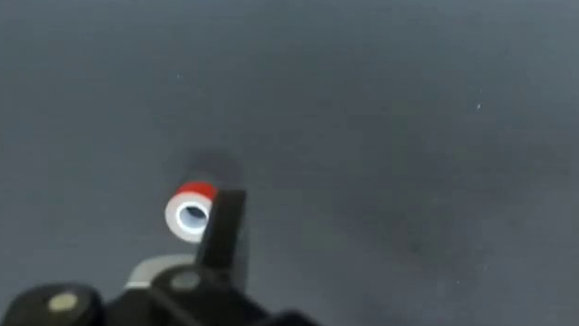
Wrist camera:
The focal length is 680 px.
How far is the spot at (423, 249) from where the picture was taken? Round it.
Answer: roughly 0.63 meters
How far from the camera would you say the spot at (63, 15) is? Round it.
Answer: roughly 0.59 meters
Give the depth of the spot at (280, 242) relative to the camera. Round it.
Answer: roughly 0.65 meters
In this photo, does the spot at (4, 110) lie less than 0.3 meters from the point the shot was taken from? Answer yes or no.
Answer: no
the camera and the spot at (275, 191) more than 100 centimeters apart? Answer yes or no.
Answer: no
